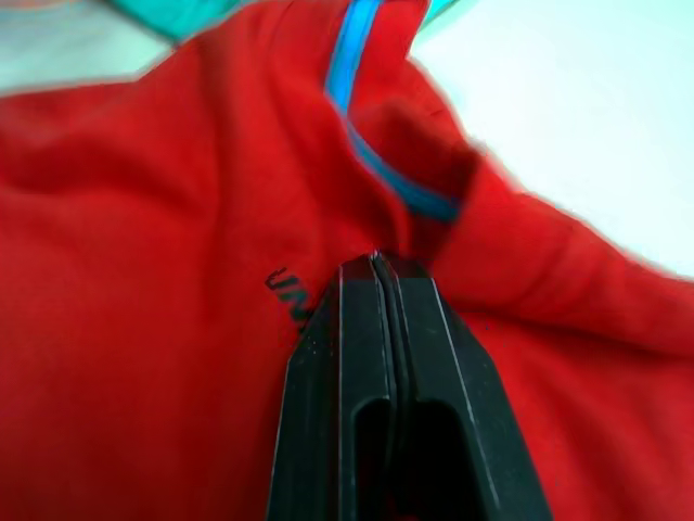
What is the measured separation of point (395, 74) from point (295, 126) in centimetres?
3.8

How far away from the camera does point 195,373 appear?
82 millimetres

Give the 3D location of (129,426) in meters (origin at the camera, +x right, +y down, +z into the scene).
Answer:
(-0.040, 0.031, 0.077)

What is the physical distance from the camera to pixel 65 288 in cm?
8.7

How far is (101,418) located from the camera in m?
0.08

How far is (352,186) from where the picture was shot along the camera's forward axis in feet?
0.33

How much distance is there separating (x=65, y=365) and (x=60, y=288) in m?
0.02

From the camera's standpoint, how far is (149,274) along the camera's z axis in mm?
94

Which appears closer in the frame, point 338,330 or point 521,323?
point 338,330

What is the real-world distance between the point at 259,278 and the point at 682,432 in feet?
0.30

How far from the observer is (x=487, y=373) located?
61 mm

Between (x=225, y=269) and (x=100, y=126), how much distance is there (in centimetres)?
4.9

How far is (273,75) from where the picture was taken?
0.375 ft

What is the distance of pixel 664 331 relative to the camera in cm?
8.8

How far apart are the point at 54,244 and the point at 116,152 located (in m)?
0.03

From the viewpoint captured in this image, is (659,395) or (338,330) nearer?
(338,330)

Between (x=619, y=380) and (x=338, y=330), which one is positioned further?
(x=619, y=380)

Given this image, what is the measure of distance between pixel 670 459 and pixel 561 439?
2.0 cm

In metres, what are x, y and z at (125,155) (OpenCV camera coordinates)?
(-0.054, -0.024, 0.101)

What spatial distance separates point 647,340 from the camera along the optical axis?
3.55 inches

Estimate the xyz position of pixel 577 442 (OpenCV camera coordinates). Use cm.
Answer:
(4.6, 3.7, 8.4)
